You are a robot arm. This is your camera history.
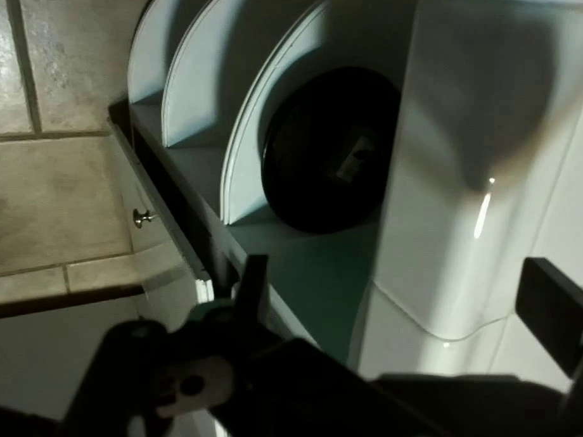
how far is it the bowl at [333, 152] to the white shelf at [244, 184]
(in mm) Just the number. 102
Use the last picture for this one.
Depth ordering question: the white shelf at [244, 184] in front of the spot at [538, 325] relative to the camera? No.
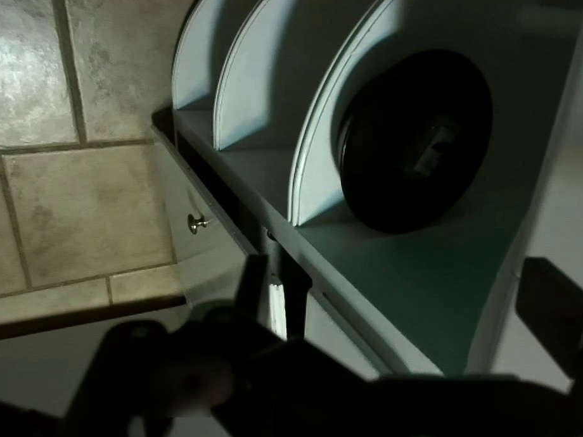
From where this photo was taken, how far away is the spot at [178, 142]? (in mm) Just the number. 937
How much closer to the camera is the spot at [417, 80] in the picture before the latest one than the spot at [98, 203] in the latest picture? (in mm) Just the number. 773
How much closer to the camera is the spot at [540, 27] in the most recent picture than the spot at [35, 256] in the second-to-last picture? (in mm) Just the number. 542
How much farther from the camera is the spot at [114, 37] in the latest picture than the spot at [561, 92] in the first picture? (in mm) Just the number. 692
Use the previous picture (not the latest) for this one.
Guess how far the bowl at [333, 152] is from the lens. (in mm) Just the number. 504
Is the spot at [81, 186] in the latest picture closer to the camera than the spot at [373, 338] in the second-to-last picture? No.
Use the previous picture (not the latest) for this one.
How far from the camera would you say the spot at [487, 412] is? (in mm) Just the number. 85
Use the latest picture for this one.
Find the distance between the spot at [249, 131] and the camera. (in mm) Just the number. 700
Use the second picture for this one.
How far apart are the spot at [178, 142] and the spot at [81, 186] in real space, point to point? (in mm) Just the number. 217
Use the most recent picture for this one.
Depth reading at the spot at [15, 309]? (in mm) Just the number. 990
